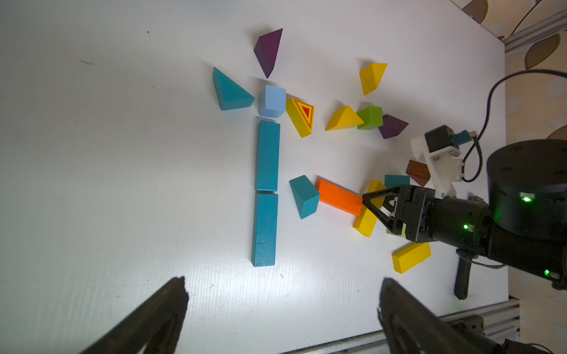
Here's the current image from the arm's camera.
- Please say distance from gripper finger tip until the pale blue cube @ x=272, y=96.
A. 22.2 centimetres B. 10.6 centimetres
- A
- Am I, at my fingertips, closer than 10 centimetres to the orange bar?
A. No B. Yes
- A
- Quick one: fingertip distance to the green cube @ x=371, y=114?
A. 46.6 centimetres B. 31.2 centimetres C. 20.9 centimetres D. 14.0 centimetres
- B
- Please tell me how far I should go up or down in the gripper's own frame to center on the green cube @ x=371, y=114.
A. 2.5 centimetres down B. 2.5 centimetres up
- B
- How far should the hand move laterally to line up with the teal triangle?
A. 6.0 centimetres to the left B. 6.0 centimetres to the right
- A
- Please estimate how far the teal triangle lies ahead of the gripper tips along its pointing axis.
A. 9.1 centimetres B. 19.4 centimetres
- B
